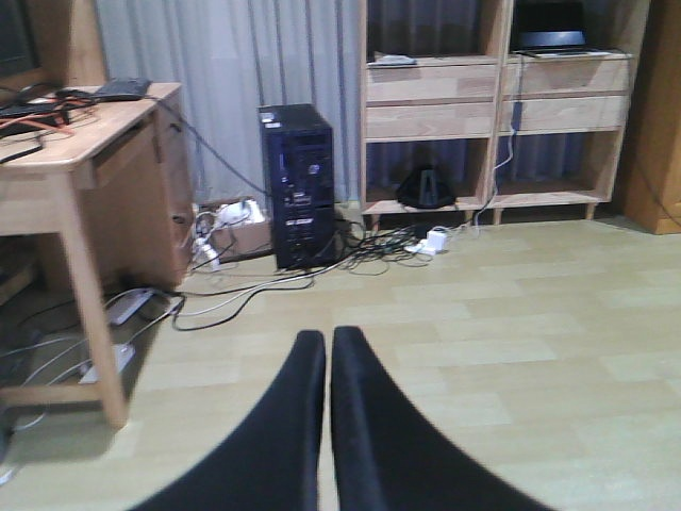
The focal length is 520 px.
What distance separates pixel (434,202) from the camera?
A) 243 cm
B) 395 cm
A)
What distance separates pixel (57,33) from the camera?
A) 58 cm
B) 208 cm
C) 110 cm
B)
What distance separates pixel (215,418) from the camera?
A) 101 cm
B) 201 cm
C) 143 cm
C)
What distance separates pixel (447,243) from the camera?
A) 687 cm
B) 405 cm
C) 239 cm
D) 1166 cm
C)
